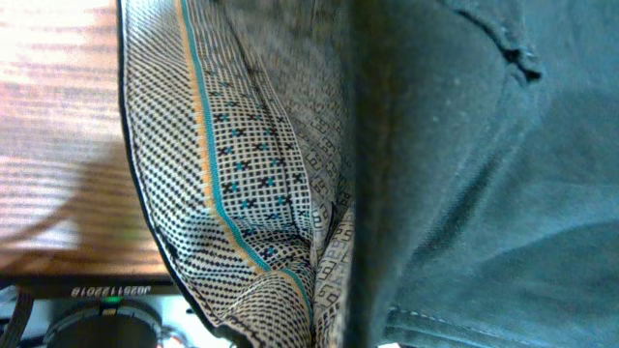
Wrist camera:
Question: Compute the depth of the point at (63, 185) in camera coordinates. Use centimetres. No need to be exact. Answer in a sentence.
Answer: Measured from the camera, the point at (63, 185) is 19 centimetres away.

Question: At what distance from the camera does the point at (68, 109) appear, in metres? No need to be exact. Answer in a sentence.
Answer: The point at (68, 109) is at a depth of 0.18 metres.

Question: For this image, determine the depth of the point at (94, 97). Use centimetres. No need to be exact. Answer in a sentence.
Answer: The camera is separated from the point at (94, 97) by 18 centimetres.

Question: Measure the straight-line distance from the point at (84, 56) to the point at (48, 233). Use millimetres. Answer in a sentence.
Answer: The distance from the point at (84, 56) to the point at (48, 233) is 116 millimetres.

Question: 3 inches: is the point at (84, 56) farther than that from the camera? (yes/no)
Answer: yes

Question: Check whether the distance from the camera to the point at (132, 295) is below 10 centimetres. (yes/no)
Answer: no

